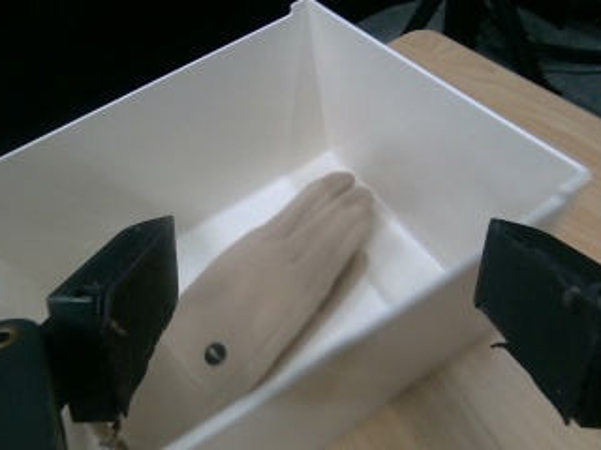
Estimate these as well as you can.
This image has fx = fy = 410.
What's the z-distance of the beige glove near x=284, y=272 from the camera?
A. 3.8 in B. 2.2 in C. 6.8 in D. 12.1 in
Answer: D
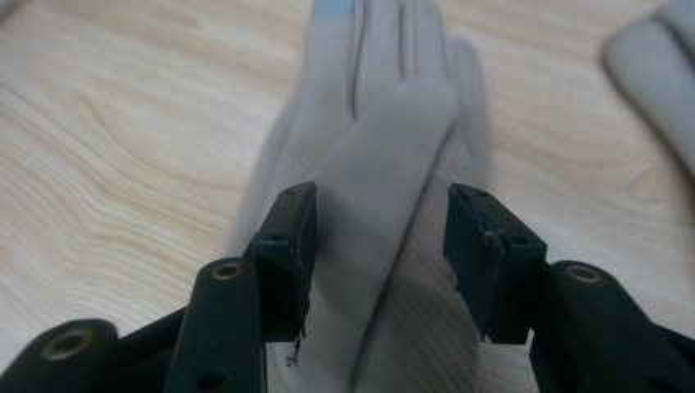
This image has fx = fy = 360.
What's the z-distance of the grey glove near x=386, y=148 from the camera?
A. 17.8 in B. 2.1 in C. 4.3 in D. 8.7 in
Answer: C
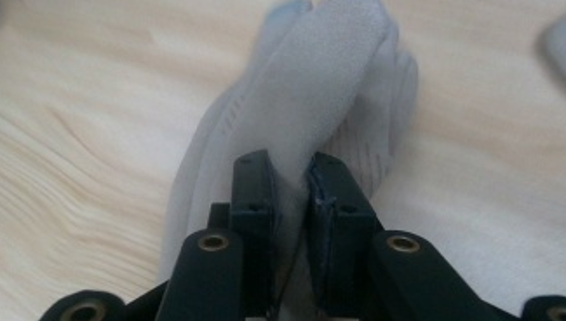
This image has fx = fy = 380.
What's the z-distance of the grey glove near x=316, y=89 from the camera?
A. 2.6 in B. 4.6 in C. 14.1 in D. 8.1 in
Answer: B
